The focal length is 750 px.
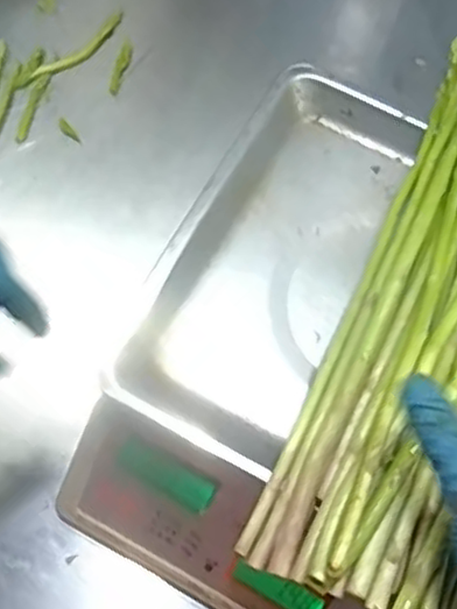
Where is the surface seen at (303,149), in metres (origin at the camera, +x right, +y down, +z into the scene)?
(0.046, -0.095, 0.463)

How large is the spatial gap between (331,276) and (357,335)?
58 millimetres

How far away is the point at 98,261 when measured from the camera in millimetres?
549

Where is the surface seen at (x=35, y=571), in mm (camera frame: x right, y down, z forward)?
(-119, 165, 460)

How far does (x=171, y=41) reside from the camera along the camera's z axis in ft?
2.05

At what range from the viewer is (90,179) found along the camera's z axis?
573 millimetres

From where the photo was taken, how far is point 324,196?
1.497 feet

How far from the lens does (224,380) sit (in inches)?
16.08

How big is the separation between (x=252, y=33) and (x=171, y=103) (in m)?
0.10

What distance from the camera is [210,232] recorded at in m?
0.44

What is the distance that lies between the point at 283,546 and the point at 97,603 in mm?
166

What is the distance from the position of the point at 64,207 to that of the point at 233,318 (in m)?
0.20

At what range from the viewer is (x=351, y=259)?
44.3 centimetres

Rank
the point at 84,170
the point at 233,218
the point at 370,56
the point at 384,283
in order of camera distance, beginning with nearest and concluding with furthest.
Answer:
the point at 384,283 → the point at 233,218 → the point at 84,170 → the point at 370,56

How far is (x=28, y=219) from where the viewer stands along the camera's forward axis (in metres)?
0.56

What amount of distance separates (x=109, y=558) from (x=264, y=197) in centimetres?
24.2

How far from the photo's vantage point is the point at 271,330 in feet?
1.39

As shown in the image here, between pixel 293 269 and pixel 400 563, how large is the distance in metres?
0.17

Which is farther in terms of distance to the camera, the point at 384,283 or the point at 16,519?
the point at 16,519

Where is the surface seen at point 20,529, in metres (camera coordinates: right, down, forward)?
(-0.130, 0.141, 0.467)

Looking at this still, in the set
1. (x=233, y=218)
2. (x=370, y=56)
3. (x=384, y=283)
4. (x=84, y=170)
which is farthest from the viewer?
(x=370, y=56)

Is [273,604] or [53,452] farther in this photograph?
[53,452]

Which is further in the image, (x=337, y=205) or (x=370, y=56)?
(x=370, y=56)
